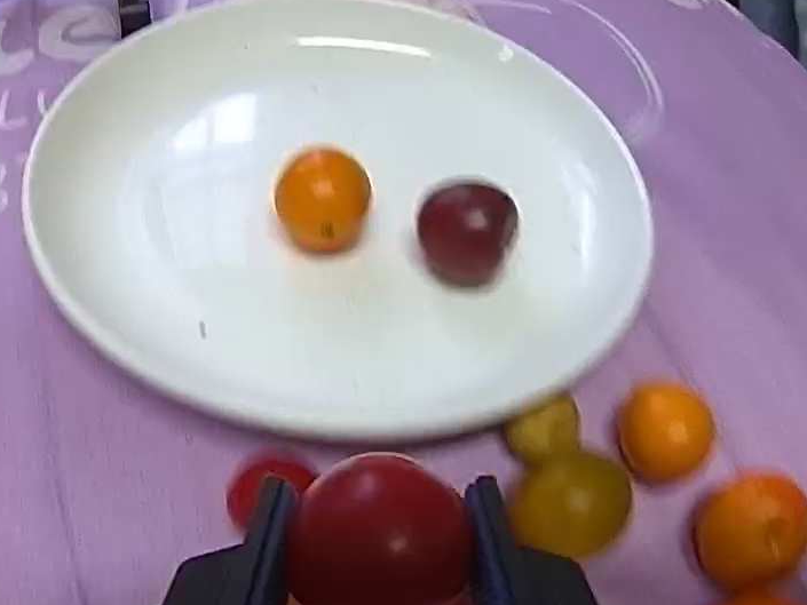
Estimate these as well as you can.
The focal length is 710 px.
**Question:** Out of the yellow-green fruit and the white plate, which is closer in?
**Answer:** I'd say the yellow-green fruit.

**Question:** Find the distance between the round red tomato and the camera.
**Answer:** Estimated at 10.2 cm.

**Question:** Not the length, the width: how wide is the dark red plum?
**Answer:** Roughly 3.6 cm.

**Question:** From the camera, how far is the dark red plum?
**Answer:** 25.2 cm or so.

